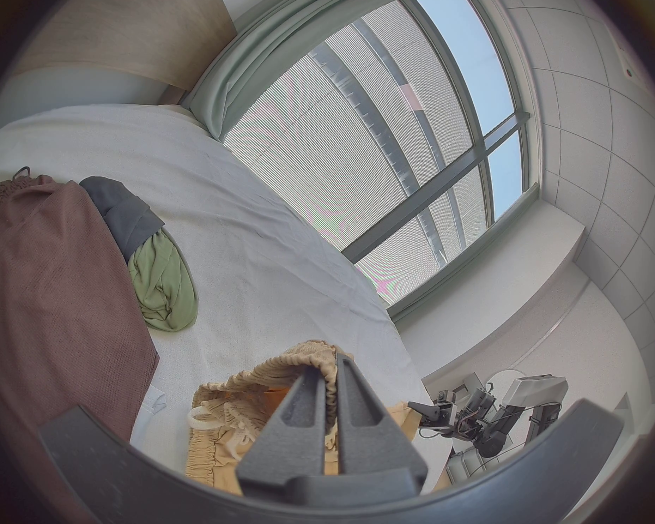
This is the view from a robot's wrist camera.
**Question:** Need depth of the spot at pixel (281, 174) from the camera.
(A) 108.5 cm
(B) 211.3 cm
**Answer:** A

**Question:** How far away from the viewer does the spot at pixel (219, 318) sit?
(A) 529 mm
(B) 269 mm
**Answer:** B

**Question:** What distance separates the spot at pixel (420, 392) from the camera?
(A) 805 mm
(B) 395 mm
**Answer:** A

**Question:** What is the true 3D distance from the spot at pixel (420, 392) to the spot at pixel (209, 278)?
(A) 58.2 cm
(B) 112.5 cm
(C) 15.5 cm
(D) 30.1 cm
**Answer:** B

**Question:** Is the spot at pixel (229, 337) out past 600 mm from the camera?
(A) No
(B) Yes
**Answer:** A

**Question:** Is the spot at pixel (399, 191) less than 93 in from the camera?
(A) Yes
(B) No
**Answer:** A

